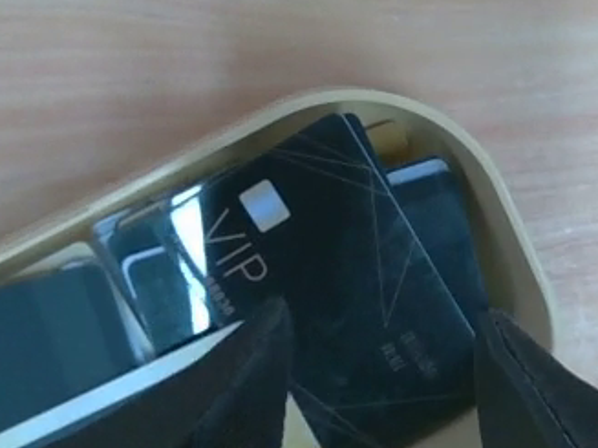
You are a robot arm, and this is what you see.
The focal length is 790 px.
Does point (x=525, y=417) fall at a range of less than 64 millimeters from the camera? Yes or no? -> no
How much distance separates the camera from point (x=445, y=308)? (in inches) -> I'd estimate 7.8 inches.
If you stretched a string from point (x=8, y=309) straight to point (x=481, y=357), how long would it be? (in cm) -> About 13.2 centimeters.
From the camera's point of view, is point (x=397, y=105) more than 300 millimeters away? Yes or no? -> no
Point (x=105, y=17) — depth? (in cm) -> The depth is 20.7 centimeters.
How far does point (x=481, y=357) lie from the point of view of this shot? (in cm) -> I'd estimate 12.2 centimeters.
